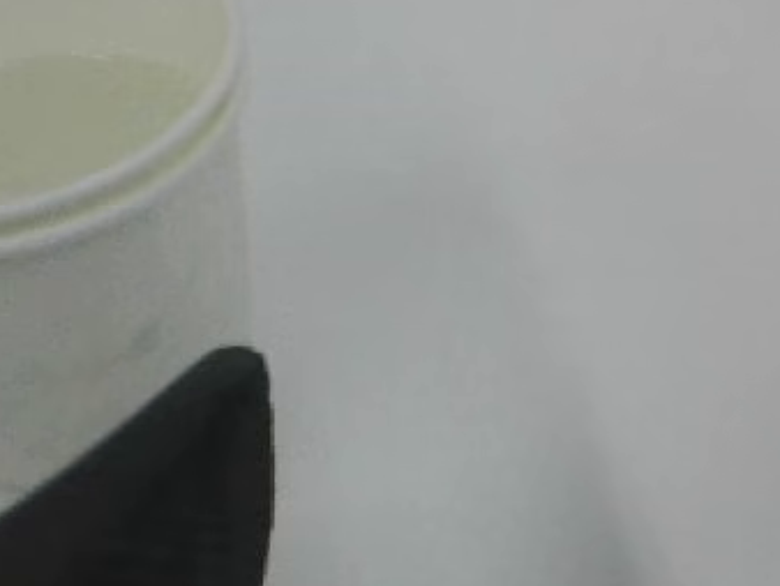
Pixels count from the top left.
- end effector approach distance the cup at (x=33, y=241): 3.0 centimeters.
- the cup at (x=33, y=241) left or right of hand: Left.
